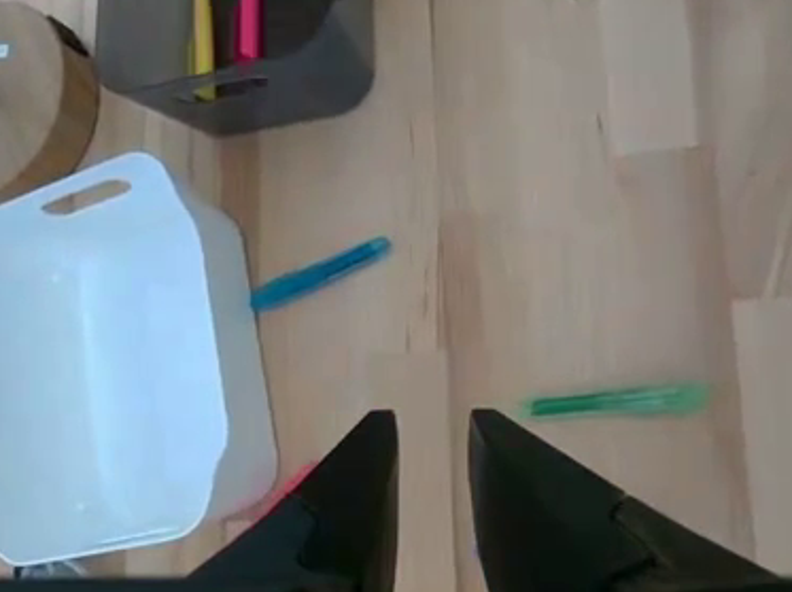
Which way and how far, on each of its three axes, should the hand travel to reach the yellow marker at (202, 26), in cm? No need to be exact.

Left by 12 cm / up by 9 cm / forward by 38 cm

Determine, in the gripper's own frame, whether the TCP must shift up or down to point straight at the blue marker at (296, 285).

Down

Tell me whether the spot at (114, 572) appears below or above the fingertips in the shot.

Below

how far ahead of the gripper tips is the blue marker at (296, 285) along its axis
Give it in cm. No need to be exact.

29 cm

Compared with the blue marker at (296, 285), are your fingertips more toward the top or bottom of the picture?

Bottom

